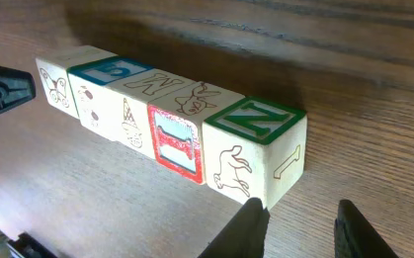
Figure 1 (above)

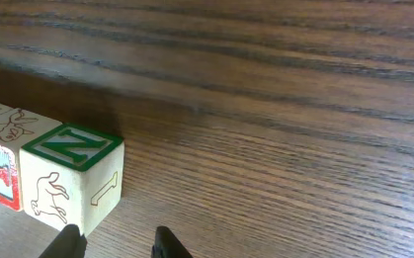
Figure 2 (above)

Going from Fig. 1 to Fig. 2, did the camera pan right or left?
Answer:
right
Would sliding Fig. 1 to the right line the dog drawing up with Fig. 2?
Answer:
no
